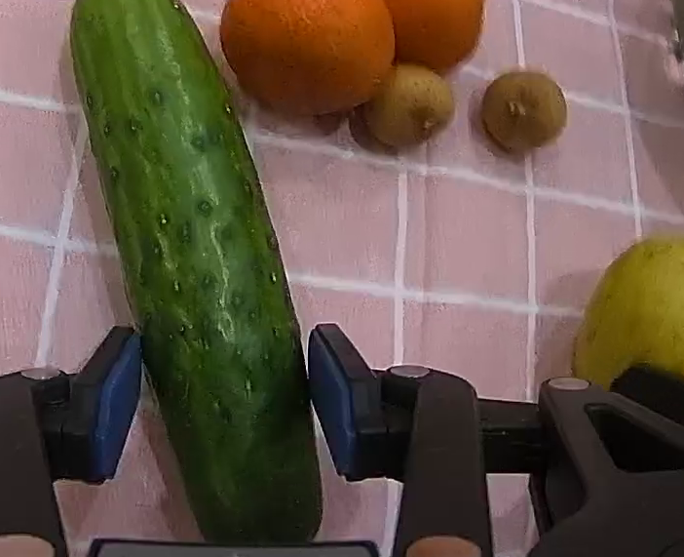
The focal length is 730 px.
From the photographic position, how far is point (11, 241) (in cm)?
17.2

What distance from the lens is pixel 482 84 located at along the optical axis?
0.757 ft

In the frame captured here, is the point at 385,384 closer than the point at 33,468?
No

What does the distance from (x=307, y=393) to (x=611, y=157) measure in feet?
0.499

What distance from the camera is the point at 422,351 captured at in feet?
0.666

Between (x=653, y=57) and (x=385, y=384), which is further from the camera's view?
(x=653, y=57)

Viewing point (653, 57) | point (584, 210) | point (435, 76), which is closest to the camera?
point (435, 76)

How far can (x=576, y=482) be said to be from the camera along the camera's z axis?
82 millimetres

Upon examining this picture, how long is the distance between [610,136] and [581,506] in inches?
7.77

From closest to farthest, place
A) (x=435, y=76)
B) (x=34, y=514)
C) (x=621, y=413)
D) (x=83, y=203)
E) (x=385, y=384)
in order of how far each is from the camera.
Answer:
(x=34, y=514) < (x=621, y=413) < (x=385, y=384) < (x=83, y=203) < (x=435, y=76)

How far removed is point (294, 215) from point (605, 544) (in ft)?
0.477

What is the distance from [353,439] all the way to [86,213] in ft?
0.347

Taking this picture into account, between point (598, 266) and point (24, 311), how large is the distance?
175 millimetres

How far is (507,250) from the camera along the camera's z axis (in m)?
0.220

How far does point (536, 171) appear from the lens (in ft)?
0.755

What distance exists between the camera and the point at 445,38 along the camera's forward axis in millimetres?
199

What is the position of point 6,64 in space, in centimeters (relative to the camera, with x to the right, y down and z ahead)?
(-9.3, -5.8, 18.0)

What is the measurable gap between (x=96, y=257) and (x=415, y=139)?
9.5cm

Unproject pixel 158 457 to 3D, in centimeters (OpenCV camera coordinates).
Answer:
(-4.4, 4.6, 17.3)

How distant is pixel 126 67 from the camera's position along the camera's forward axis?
0.511ft

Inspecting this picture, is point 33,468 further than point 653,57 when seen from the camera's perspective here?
No

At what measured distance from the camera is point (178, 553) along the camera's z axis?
2.54 inches

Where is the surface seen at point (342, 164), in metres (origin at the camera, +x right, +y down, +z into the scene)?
(0.000, -0.033, 0.207)
